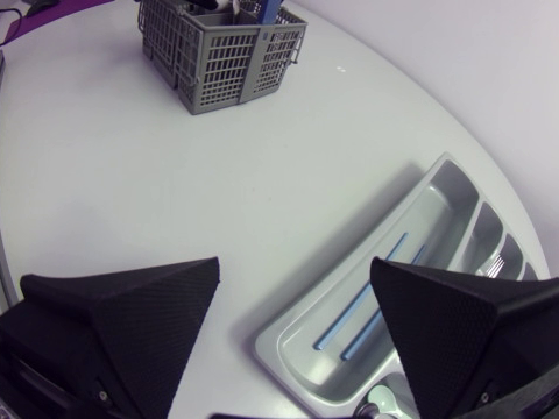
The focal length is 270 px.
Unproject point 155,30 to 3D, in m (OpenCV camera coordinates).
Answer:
(-0.166, -0.226, 0.257)

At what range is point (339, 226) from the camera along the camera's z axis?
274 mm

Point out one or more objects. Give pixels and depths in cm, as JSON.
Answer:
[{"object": "basket", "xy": [221, 41], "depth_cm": 22.1}, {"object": "organizer", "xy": [425, 221], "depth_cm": 31.5}]

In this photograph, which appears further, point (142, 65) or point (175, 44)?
point (142, 65)

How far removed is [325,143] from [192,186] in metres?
0.181

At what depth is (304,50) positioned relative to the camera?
48.1 cm

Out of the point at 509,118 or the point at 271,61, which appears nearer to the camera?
the point at 271,61

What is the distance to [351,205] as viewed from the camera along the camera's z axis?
0.293 m

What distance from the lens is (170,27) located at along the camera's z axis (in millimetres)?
231

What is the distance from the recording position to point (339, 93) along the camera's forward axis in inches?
16.54

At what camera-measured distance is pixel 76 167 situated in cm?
21.7

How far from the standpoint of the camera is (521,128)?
45.0cm

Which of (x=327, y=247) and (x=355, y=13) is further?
(x=355, y=13)

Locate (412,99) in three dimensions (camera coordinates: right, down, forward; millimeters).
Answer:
(307, -254, 519)

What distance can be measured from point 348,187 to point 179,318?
26.5 cm

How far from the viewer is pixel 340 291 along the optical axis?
0.233 meters

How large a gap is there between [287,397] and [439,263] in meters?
0.205

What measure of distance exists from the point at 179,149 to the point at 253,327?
0.192m
